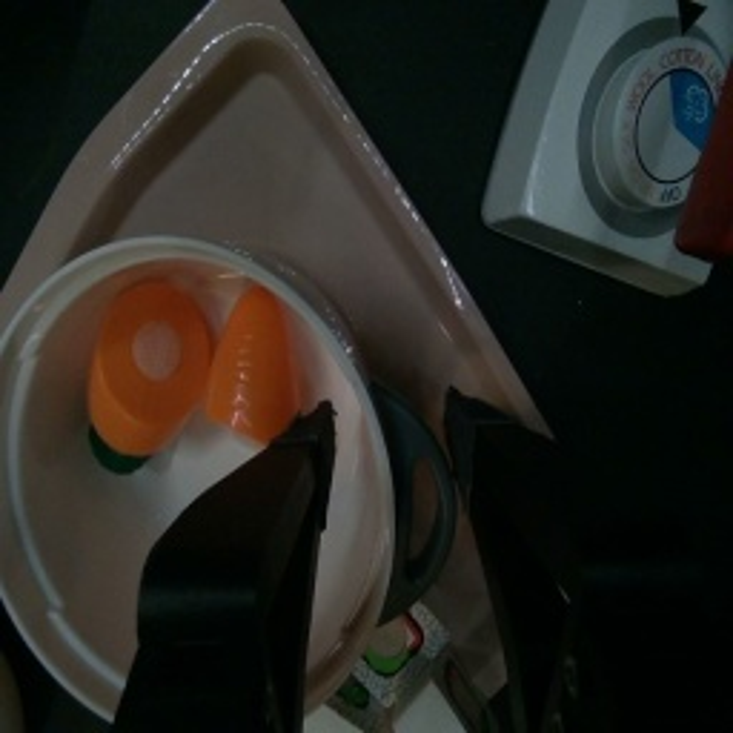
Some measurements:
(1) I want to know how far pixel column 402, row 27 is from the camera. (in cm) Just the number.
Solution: 15.1
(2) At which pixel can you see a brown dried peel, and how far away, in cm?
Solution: Brown dried peel not visible.
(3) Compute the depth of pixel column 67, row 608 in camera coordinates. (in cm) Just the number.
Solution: 13.7
